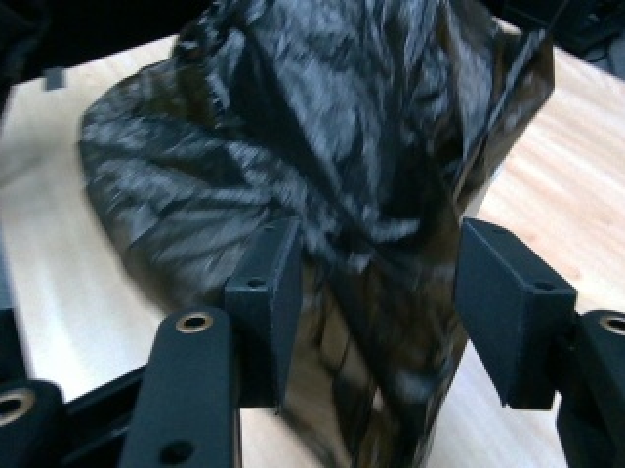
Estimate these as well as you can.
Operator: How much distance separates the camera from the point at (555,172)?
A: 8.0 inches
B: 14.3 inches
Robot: B
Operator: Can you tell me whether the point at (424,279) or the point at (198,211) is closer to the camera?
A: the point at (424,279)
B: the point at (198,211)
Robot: A
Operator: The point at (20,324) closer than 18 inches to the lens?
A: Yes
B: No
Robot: A
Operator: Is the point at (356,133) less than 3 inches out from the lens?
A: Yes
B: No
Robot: B
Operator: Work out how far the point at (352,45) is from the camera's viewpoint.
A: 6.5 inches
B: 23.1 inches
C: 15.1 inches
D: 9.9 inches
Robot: A
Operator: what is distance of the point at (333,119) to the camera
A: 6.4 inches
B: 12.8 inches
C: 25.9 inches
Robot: A
